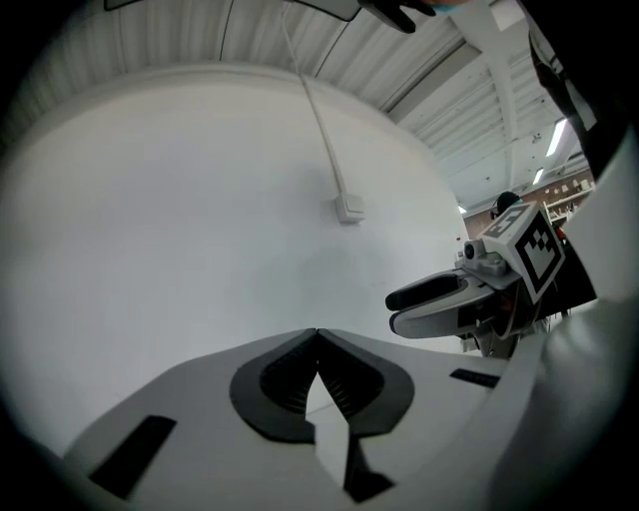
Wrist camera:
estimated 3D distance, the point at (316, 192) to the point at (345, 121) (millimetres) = 610
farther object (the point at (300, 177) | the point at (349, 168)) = point at (349, 168)
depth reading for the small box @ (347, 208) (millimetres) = 443
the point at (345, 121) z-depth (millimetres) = 674
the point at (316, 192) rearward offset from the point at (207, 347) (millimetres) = 213
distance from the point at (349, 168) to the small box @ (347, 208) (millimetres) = 248
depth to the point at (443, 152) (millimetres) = 1658
